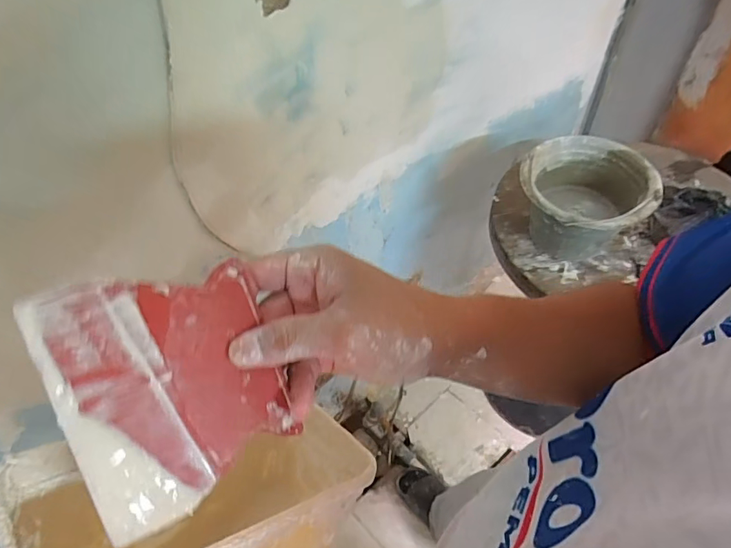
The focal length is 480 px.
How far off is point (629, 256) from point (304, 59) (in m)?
0.754

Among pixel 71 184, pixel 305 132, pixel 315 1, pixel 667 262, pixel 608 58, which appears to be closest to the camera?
pixel 667 262

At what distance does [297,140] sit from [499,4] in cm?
60.3

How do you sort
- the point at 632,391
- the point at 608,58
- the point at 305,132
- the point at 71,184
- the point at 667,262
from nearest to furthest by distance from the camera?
the point at 632,391 < the point at 667,262 < the point at 71,184 < the point at 305,132 < the point at 608,58

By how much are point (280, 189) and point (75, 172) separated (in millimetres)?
352

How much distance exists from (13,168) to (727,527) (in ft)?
2.532

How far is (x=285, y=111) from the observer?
0.826m

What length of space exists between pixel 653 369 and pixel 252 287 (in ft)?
0.754

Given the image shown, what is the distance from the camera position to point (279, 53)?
2.462 feet

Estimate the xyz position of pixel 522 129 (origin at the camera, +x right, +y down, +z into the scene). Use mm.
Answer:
(457, -419, 1427)

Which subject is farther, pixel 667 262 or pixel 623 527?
pixel 667 262

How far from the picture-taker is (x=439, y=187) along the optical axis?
132.1 cm

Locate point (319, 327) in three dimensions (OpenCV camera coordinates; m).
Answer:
(-0.024, 0.028, 0.250)

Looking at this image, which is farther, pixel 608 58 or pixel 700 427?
pixel 608 58

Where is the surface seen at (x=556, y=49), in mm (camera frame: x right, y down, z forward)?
(540, -634, 1399)

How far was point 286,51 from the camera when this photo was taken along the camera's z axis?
2.476 feet

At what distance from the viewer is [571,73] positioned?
150.1 cm

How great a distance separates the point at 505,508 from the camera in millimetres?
370

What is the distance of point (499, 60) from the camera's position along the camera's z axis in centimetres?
121.0

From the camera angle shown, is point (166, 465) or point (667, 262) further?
point (667, 262)

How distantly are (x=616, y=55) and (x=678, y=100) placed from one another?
875mm

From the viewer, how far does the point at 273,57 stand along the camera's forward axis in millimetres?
746

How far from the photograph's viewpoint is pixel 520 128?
1.419 meters
